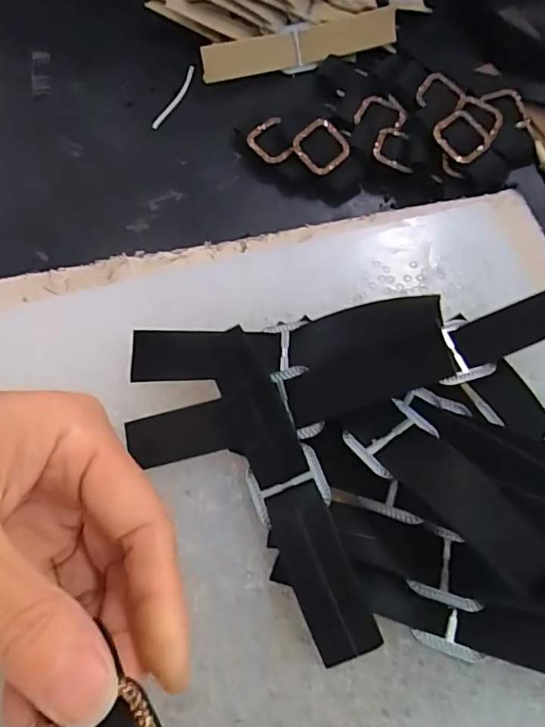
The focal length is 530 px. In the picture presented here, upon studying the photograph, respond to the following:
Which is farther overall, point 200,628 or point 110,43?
point 110,43

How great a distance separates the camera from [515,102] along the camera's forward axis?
339 millimetres

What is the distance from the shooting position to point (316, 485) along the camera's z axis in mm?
194

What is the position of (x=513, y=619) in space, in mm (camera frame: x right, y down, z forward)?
(78, 82, 172)

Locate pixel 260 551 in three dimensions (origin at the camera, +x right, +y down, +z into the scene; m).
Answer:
(-0.004, 0.068, 0.192)

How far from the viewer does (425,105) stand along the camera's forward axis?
325 millimetres

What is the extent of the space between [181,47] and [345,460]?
1.045 feet

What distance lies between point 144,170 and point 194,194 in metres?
0.036

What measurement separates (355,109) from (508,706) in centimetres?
32.0

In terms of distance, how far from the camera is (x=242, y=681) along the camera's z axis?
17.5cm

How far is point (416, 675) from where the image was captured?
0.177 metres

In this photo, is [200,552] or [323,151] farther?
[323,151]

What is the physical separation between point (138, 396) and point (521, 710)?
17.4 centimetres

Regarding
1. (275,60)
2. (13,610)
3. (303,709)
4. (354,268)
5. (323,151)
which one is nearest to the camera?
(13,610)

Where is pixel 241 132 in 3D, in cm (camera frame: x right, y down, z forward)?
(-1.9, -14.4, 33.2)

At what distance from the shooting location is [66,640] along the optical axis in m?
0.124

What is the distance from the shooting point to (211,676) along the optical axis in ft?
0.576

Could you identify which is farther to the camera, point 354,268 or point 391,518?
point 354,268

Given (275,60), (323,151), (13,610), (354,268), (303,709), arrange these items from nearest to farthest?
(13,610) < (303,709) < (354,268) < (323,151) < (275,60)

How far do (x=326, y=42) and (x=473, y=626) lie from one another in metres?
0.356

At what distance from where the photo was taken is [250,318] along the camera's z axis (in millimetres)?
234

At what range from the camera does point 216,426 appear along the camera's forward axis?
205 millimetres

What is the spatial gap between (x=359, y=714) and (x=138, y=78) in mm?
376
